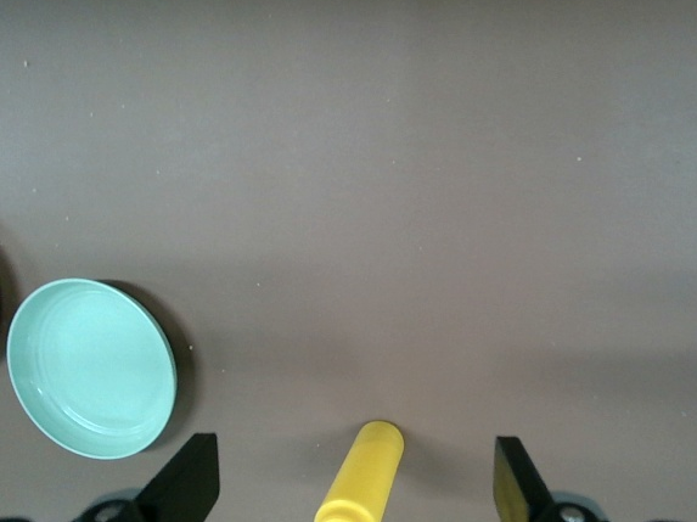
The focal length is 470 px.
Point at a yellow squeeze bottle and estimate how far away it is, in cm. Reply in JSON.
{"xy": [363, 487], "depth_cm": 36.1}
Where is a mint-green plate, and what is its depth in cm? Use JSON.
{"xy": [85, 365], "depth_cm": 51.7}
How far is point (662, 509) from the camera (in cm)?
43.2
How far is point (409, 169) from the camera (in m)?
0.424
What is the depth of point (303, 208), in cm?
44.8
